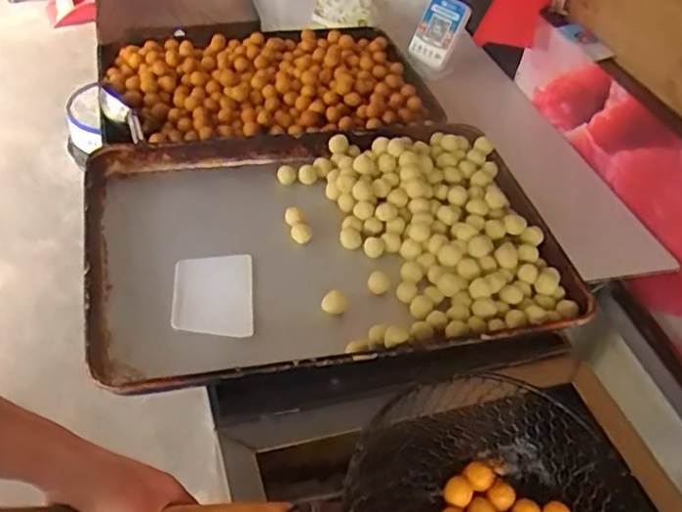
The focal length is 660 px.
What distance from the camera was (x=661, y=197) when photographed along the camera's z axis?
3.663 ft

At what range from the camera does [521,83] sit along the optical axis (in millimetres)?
1412

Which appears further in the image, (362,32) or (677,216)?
(362,32)

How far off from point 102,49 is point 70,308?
0.927m

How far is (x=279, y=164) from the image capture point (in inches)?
39.77

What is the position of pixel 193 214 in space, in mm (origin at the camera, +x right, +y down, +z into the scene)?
(-207, -58, 914)

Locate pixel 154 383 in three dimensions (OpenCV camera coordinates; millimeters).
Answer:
(-194, 133, 678)

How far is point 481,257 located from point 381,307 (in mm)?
153

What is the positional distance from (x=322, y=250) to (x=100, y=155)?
0.351m

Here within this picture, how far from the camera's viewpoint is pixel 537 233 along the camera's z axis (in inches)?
36.51

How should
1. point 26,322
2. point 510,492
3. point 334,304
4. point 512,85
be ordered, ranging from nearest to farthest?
point 510,492 → point 334,304 → point 512,85 → point 26,322

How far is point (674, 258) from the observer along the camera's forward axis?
1053mm

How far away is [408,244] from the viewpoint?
3.026 ft

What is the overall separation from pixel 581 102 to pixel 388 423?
0.829m

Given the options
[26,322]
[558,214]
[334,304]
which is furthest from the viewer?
[26,322]

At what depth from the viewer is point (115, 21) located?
1.383 m

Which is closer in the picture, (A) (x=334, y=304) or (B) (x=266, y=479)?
(B) (x=266, y=479)

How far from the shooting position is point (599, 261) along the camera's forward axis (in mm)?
1171

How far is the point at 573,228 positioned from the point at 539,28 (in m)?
0.412

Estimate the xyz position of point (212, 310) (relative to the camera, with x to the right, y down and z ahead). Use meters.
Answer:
(-0.156, 0.066, 0.792)

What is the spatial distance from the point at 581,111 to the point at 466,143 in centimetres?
34.7

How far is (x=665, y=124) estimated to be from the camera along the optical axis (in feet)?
3.557

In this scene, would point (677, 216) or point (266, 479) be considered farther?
point (677, 216)
